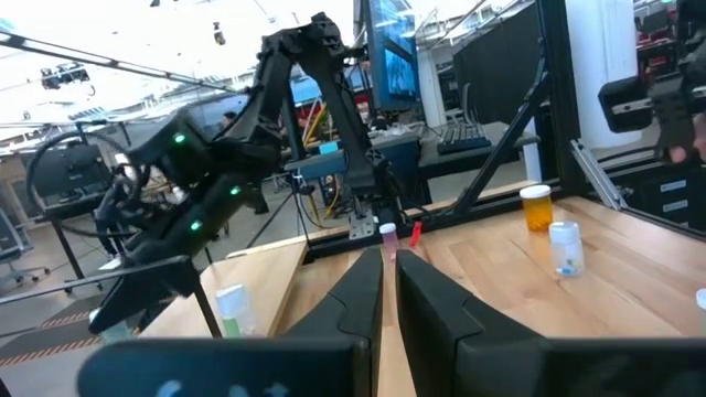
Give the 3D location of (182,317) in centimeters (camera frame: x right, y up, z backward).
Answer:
(-23.7, -15.8, -48.5)

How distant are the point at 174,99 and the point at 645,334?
15.993 ft

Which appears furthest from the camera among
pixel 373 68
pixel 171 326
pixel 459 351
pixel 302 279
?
pixel 373 68

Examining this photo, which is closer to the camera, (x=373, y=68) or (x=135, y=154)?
(x=135, y=154)

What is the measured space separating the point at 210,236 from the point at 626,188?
73.1 centimetres

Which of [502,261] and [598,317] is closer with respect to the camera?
[598,317]

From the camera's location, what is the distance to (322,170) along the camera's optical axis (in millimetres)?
1189

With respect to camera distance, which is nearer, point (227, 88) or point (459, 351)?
point (459, 351)

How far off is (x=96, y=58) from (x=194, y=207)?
4.084 m

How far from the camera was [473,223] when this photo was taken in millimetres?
683

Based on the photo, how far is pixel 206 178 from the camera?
1.336 ft

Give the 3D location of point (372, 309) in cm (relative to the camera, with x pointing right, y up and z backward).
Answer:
(0.3, -2.0, -6.8)

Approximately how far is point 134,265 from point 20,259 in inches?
187.40

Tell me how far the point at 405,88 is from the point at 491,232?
0.817 metres

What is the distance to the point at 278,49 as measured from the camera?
1.670 feet

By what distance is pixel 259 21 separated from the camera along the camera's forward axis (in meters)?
4.008

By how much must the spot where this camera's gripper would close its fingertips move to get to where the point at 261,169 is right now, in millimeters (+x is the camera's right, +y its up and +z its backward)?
(-128, 60, -338)

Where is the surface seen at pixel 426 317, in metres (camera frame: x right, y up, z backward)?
(0.014, -0.023, -0.072)

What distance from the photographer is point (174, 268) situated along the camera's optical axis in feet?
1.080

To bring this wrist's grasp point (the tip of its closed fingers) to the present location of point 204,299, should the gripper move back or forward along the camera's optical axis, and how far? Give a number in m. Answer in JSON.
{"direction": "forward", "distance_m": 0.173}

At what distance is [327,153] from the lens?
1203 millimetres

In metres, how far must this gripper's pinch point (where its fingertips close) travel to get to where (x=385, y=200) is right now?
0.589

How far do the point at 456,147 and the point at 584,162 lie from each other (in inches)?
18.81

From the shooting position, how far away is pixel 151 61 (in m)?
3.844

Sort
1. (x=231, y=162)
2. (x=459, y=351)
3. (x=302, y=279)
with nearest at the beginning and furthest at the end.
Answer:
1. (x=459, y=351)
2. (x=231, y=162)
3. (x=302, y=279)

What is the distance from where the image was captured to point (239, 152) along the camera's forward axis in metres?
0.422

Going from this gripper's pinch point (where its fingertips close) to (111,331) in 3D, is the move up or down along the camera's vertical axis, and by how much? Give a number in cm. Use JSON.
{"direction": "down", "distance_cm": 12.0}
